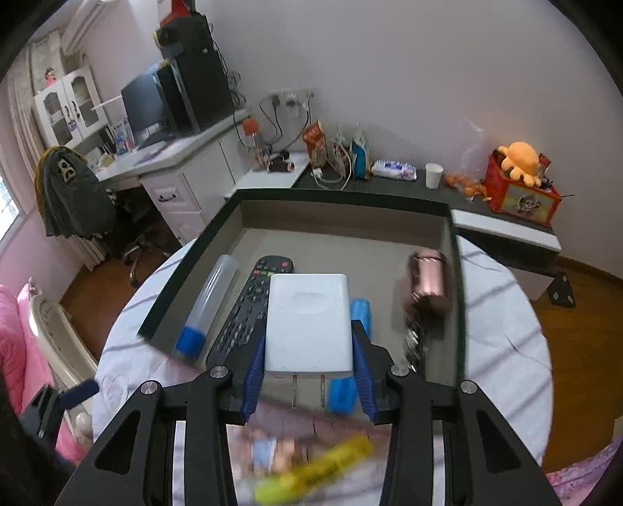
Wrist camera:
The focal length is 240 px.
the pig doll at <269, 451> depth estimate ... 139 millimetres.
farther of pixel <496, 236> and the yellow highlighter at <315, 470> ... Pixel <496, 236>.
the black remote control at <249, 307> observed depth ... 232 millimetres.
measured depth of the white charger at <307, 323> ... 113 millimetres.
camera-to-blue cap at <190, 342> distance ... 210 millimetres.
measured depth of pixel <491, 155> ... 702 millimetres.
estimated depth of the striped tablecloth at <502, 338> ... 174 millimetres.
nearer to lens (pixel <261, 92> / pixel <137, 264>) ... Pixel <261, 92>.
